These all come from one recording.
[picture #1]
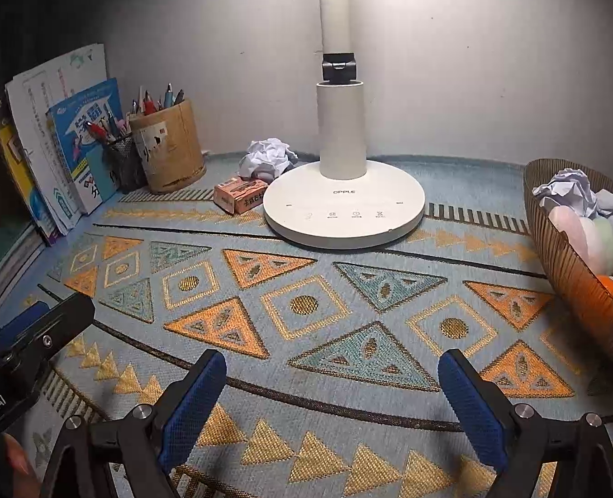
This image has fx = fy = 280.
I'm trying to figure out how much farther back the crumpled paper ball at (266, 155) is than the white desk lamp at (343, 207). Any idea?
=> about 6.1 cm
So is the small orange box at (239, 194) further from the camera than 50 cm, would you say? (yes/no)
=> no
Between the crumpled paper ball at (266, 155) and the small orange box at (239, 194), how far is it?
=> about 5.9 cm
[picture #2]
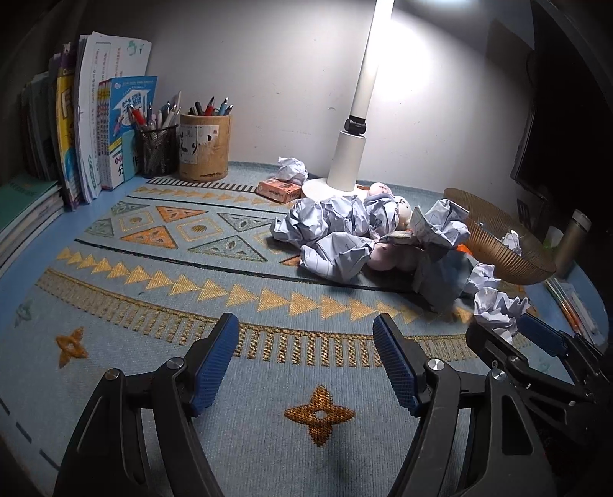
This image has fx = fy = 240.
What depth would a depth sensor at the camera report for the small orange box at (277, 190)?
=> about 34.6 cm
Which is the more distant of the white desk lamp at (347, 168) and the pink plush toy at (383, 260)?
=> the white desk lamp
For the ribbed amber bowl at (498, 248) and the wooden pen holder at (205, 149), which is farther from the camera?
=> the wooden pen holder
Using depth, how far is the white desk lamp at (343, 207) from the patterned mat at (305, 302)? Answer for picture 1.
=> about 9.5 cm
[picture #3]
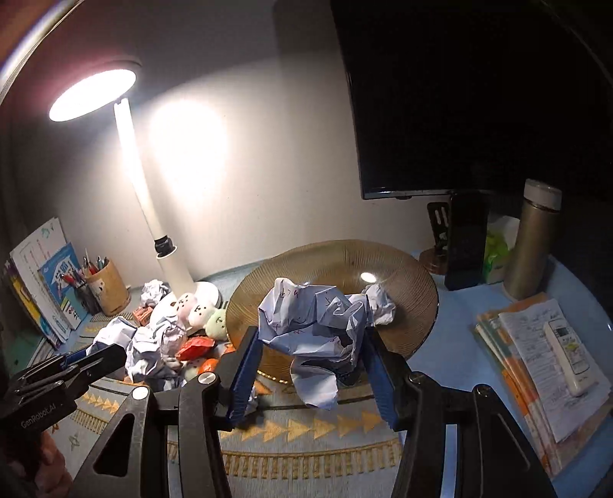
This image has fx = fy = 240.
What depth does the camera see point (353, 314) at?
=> about 11.2 cm
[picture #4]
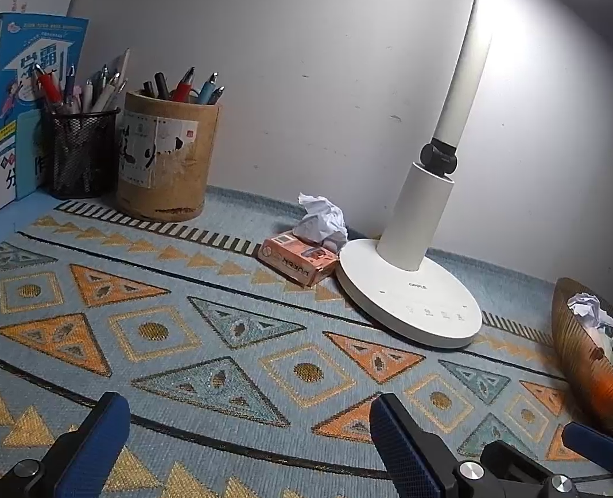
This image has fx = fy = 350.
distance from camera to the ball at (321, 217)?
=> about 31.7 cm
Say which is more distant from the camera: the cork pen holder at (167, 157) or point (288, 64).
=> point (288, 64)
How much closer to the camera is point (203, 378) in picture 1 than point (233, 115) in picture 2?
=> 29.8 cm
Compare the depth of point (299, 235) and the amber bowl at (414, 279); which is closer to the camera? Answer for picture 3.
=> the amber bowl at (414, 279)
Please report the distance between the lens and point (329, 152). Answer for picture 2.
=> about 43.1 cm
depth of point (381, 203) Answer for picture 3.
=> about 41.6 cm
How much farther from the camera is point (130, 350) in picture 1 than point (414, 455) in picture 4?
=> 8.8 cm
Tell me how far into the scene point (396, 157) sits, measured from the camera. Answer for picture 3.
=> about 27.1 cm
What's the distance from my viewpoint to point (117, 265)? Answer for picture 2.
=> about 18.9 cm
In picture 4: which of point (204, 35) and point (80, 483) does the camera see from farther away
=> point (204, 35)
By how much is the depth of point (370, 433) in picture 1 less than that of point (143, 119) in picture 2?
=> 19.9 cm
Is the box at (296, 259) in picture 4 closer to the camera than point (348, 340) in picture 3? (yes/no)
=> no
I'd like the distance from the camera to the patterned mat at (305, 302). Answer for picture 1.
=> about 18.6 cm
